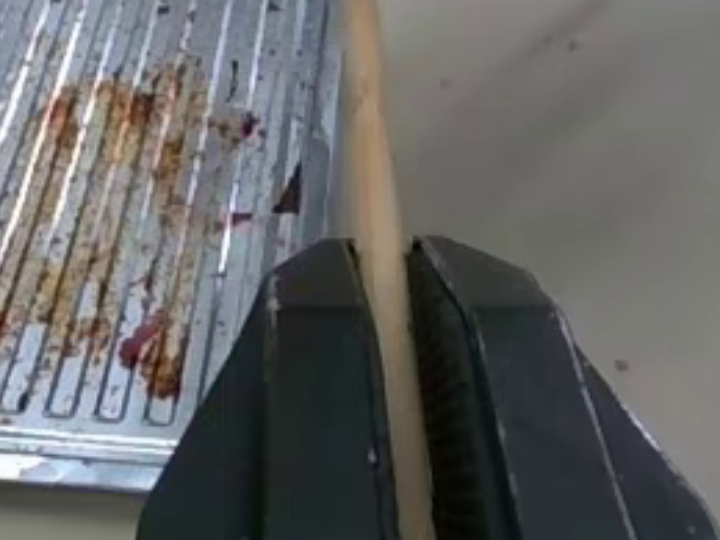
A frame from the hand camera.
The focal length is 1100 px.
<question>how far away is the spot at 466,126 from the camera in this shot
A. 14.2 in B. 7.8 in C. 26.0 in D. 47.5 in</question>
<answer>A</answer>
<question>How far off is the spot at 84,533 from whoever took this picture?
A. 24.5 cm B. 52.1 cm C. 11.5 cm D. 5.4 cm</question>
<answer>A</answer>
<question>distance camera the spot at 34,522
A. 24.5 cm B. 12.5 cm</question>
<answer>A</answer>
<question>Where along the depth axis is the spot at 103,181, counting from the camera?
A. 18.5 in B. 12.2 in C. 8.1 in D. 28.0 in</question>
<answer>B</answer>
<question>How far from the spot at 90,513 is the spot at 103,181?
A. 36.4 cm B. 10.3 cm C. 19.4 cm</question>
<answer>B</answer>
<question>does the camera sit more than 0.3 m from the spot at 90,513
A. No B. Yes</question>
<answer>A</answer>
